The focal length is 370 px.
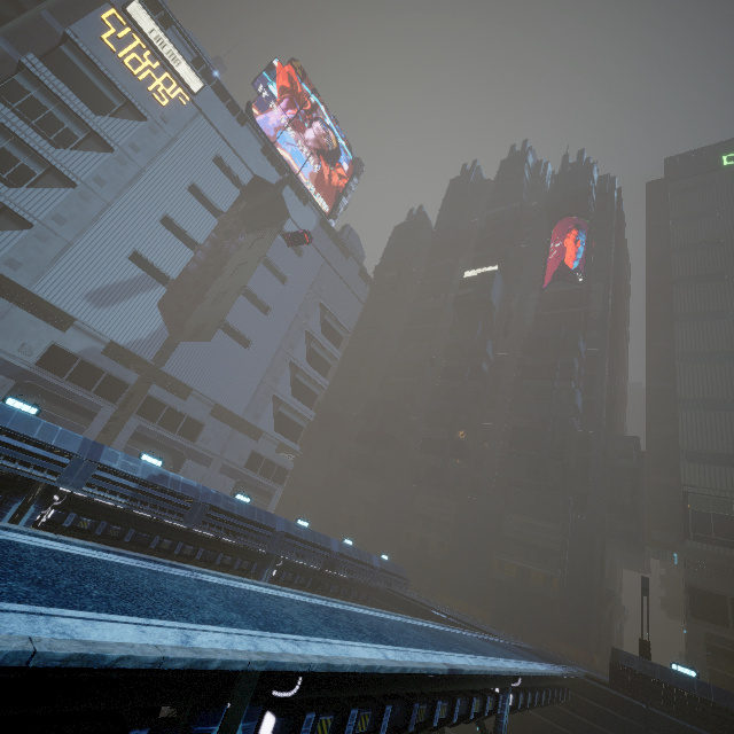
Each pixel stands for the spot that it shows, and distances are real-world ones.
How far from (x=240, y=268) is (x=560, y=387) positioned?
48.9m

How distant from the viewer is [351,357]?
233 ft

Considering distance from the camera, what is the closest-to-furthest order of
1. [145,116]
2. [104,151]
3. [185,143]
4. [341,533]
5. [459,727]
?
[459,727]
[104,151]
[145,116]
[185,143]
[341,533]

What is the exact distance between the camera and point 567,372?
151 feet

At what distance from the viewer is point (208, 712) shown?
5.02 metres

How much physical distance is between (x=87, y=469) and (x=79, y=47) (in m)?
45.9

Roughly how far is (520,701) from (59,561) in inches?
691

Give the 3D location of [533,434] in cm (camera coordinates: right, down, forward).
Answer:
(1995, 802, 4388)

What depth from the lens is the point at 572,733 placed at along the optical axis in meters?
21.2

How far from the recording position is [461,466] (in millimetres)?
47969

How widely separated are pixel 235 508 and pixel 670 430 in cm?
4709

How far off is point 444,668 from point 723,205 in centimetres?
6914

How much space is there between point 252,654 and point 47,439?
1518 centimetres

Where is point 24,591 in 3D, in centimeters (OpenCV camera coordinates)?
(-398, 261, 427)

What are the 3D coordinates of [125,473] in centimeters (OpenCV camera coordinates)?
(-1117, 491, 1698)

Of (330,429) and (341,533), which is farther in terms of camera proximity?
(330,429)

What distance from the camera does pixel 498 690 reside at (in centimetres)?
1473

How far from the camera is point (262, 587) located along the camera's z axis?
401 inches

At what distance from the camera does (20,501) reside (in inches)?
572

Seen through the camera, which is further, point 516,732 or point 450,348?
point 450,348

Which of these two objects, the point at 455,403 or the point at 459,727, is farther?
the point at 455,403

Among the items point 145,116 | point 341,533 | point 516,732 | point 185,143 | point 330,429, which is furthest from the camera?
point 330,429

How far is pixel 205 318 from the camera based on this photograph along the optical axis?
5278cm
